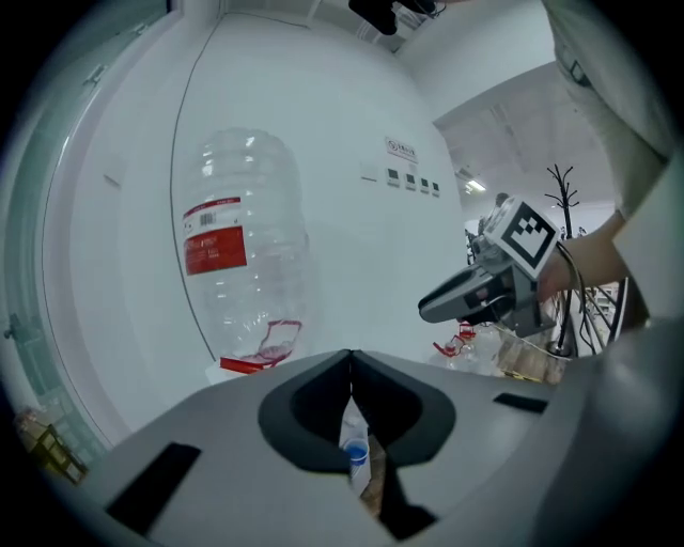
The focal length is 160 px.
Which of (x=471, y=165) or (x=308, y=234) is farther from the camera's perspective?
(x=471, y=165)

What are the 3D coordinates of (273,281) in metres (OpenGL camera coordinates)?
(-0.117, -0.014, -0.255)

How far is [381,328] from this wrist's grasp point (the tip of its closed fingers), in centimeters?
65.4

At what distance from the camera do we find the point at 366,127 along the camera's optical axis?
0.66 m

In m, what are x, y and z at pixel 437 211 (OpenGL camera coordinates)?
(0.602, 0.399, -0.912)

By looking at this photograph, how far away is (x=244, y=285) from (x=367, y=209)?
59.5cm

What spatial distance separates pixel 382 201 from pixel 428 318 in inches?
25.92

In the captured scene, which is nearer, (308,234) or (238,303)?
(238,303)

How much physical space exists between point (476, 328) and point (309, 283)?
1.17m

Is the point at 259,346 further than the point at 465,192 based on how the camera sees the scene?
No

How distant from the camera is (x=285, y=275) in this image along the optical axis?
280 mm

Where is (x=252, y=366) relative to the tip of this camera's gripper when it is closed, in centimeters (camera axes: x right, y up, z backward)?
(-16.5, -10.9, -12.4)

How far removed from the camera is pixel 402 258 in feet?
2.51

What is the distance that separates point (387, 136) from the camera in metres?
0.72

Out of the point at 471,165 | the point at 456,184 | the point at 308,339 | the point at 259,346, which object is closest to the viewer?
the point at 259,346

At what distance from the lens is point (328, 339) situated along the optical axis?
59.2cm

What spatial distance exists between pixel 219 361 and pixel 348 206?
0.64m

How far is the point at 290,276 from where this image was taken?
0.29 meters

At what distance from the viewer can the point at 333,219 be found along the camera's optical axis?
1.973 ft

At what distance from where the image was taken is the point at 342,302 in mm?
621

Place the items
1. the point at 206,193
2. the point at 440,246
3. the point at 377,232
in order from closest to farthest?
the point at 206,193
the point at 377,232
the point at 440,246

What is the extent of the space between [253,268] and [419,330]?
90.7 centimetres

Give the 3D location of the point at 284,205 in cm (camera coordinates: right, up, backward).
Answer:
(-10.5, 12.1, -26.6)

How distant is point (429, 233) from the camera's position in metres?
0.87

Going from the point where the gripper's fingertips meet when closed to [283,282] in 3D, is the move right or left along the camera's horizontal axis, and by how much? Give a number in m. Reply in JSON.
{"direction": "left", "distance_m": 0.116}

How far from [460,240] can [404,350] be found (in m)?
0.90

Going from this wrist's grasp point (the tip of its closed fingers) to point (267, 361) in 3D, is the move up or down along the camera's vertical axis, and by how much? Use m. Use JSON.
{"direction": "down", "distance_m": 0.123}
